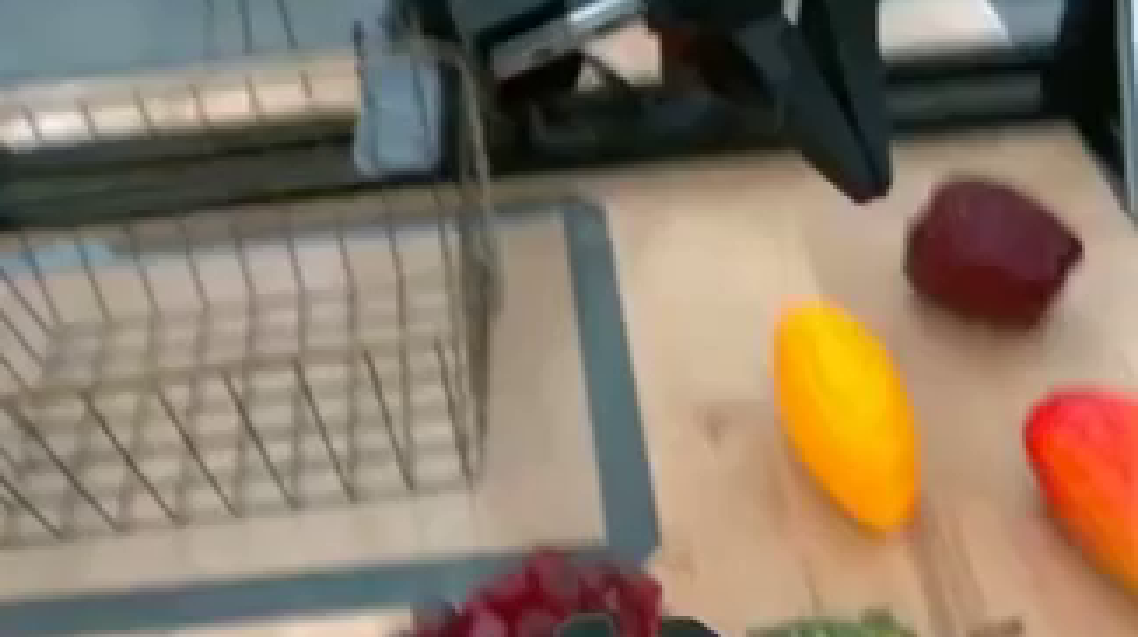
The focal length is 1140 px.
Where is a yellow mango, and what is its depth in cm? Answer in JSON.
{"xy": [845, 404], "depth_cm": 49.2}
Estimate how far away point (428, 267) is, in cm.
65.1
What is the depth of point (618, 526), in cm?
52.1
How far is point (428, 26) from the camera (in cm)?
62.7
